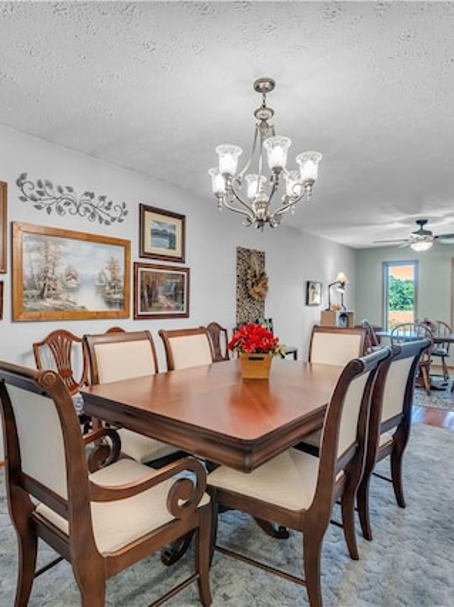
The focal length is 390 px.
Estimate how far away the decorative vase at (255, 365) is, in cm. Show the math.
Endpoints: (239, 364), (272, 364)
Real span ≈ 19.2 cm
Apparent span = 272 - 239 = 33 px
Depth = focal length × real span / apparent span = 390 × 19.2 / 33 = 226.9 cm
